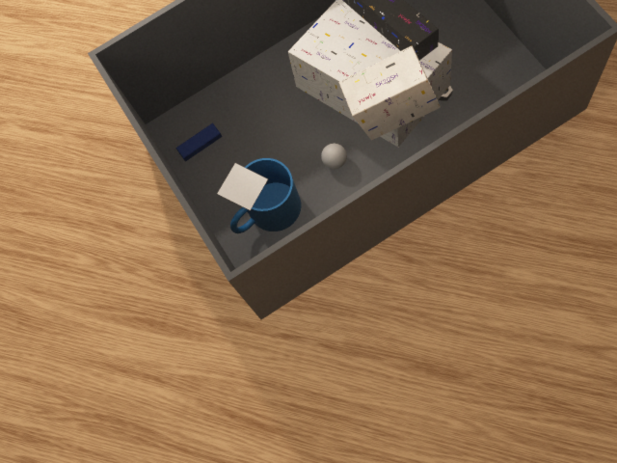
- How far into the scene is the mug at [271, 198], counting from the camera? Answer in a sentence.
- The mug at [271, 198] appears at a camera distance of 4.0 ft.
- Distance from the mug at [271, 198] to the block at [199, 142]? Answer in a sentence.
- A straight line from the block at [199, 142] to the mug at [271, 198] would be 0.5 ft long.
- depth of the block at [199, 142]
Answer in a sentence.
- Relative to the camera, the block at [199, 142] sits at a depth of 4.1 ft.
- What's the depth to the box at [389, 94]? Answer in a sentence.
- The box at [389, 94] appears at a camera distance of 3.2 ft.
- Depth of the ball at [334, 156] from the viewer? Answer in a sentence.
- In camera coordinates, the ball at [334, 156] has a depth of 3.9 ft.
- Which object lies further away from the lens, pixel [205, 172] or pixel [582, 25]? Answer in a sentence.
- Of pixel [205, 172] and pixel [582, 25], the more distant from the viewpoint is pixel [205, 172].
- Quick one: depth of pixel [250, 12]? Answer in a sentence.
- In camera coordinates, pixel [250, 12] has a depth of 4.0 ft.
